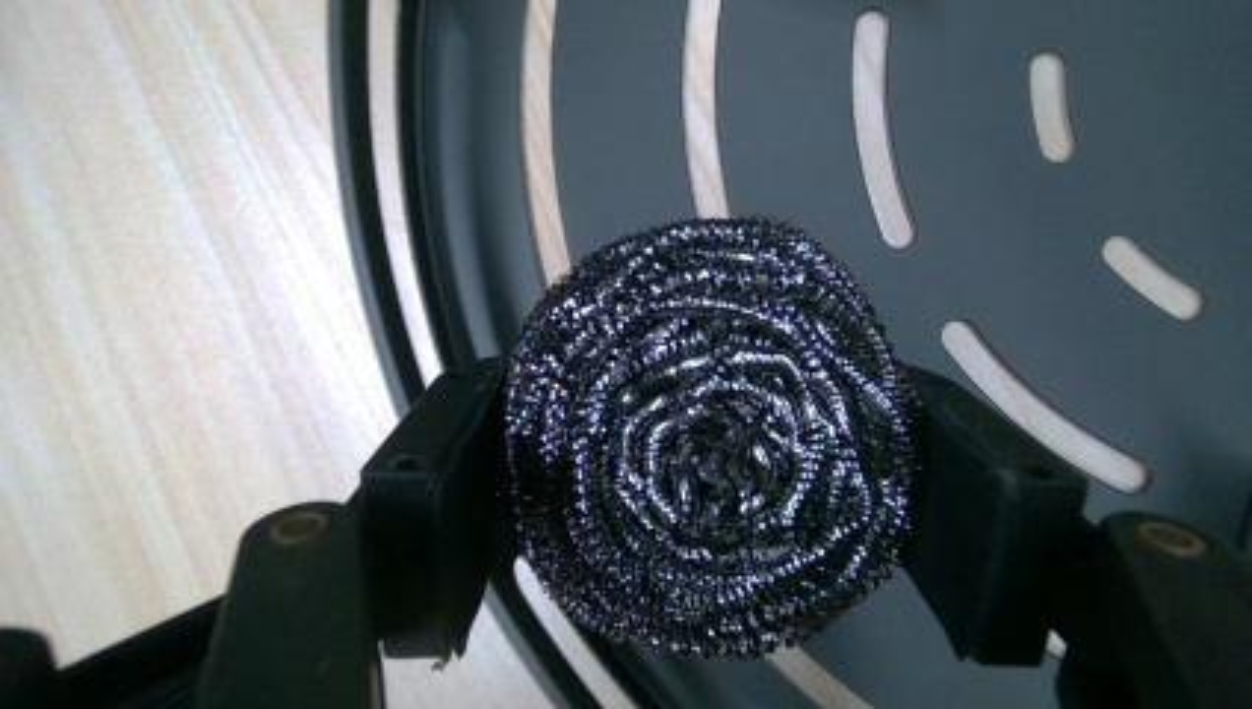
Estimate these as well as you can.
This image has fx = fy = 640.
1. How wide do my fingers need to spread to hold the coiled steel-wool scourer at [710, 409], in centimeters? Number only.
4.5
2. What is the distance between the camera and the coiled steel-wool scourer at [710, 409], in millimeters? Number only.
68
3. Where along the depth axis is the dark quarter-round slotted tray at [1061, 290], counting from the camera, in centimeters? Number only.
14.8
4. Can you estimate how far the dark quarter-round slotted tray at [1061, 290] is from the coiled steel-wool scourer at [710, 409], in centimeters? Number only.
12.4
